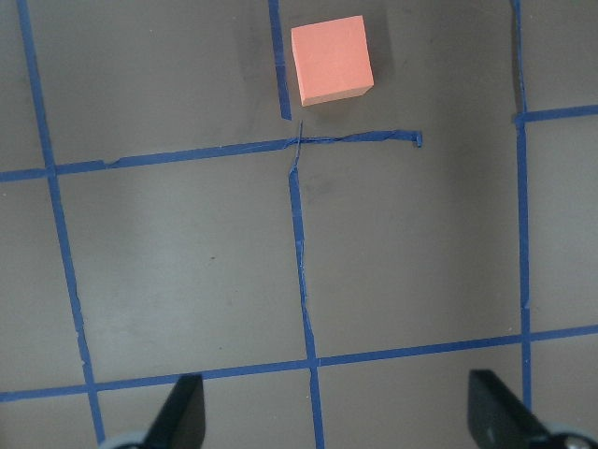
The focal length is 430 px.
<question>Estimate the distance that separates the orange block at (332, 61) and the spot at pixel (549, 406). Tell me briefly.</question>
<answer>~44.3 cm</answer>
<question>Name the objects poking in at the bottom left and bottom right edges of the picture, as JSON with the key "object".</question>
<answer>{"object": "gripper fingers"}</answer>
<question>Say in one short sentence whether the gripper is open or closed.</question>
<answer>The gripper is open, with its fingers spread apart.</answer>
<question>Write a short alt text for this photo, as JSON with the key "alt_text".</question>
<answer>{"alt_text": "A coral-coloured square block on a grey surface marked with a grid of blue lines, with dark gripper fingers at the bottom edge."}</answer>
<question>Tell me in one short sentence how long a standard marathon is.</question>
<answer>A standard marathon is about 42.2 kilometres long.</answer>
<question>From where the camera stands, is the spot at pixel (549, 406) or the spot at pixel (41, 54) closer? Answer in a sentence.</question>
<answer>That's the spot at pixel (41, 54).</answer>
<question>From this vantage point, how far off is the orange block at (332, 61)? Tell me briefly.</question>
<answer>36.7 cm, roughly.</answer>
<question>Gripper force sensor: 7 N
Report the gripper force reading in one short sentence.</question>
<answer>The gripper force sensor reads 7 N.</answer>
